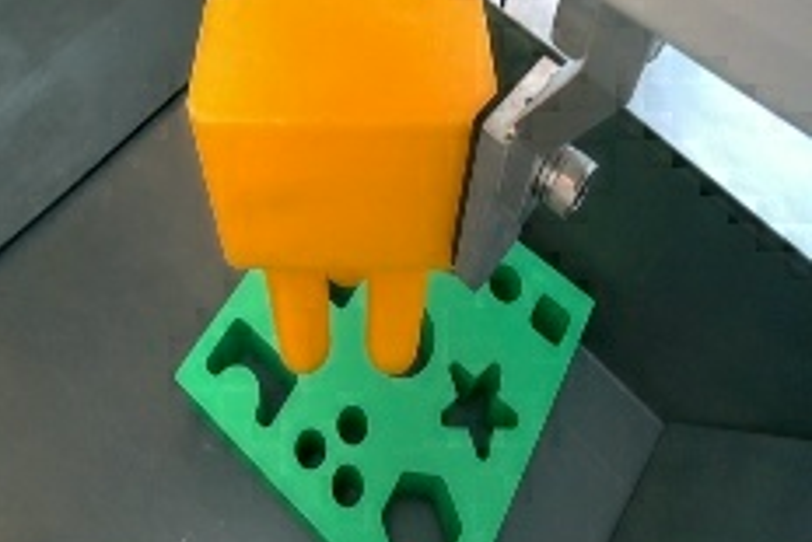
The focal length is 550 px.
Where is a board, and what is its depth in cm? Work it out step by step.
Pixel: (390, 417)
Edges: (206, 334), (524, 470)
Span in the image = sqrt((524 - 206)^2 + (470 - 334)^2) = 346 px
Physical span ≈ 24.0 cm
Distance from the camera = focal length * physical span / span in the image = 550 * 24.0 / 346 = 38.2 cm
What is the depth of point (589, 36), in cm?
9.5
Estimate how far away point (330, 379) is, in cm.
39.8
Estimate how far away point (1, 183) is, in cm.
47.9
